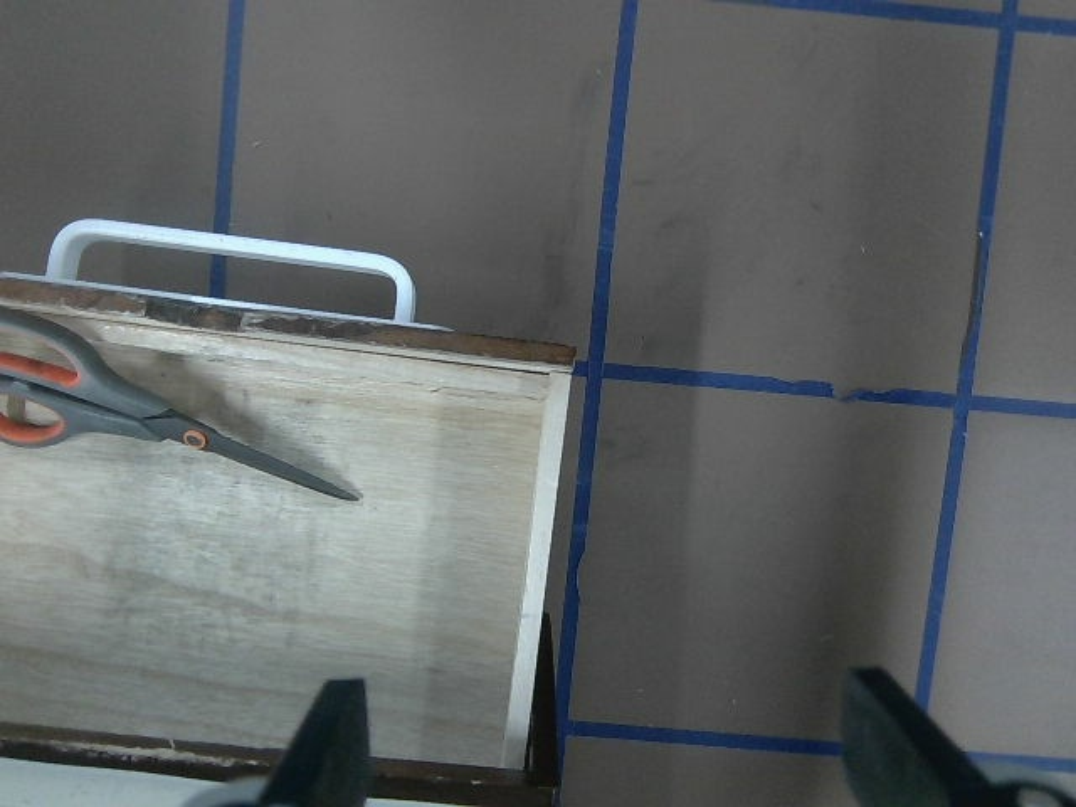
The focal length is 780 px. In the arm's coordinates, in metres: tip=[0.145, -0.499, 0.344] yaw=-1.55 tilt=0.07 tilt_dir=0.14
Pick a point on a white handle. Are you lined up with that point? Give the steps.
White handle: at (76, 236)
Where the gripper would land: (567, 480)
Error right in the image ≈ -0.226 m
Error up in the image ≈ 0.136 m
Image right, in the arm's axes = (cos(yaw), sin(yaw)) = (cos(-1.55), sin(-1.55)) = (0.021, -1.000)
Image up, in the arm's axes = (-sin(yaw), cos(yaw)) = (1.000, 0.021)
Move = error right * image right + error up * image up = -0.226 * (0.021, -1.000) + 0.136 * (1.000, 0.021) = (0.131, 0.229) m
Target = tip + move = (0.145, -0.499) + (0.131, 0.229) = (0.276, -0.270) m
Distance to move = sqrt(0.131^2 + 0.229^2) = 0.264 m
Lined up (within 0.02 m)? 0.264 >= 0.02, so no
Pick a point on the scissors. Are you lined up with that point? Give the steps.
Scissors: at (88, 395)
Where the gripper would land: (567, 480)
Error right in the image ≈ -0.218 m
Error up in the image ≈ 0.062 m
Image right, in the arm's axes = (cos(yaw), sin(yaw)) = (cos(-1.55), sin(-1.55)) = (0.021, -1.000)
Image up, in the arm's axes = (-sin(yaw), cos(yaw)) = (1.000, 0.021)
Move = error right * image right + error up * image up = -0.218 * (0.021, -1.000) + 0.062 * (1.000, 0.021) = (0.057, 0.219) m
Target = tip + move = (0.145, -0.499) + (0.057, 0.219) = (0.202, -0.280) m
Distance to move = sqrt(0.057^2 + 0.219^2) = 0.226 m
Lined up (within 0.02 m)? 0.226 >= 0.02, so no
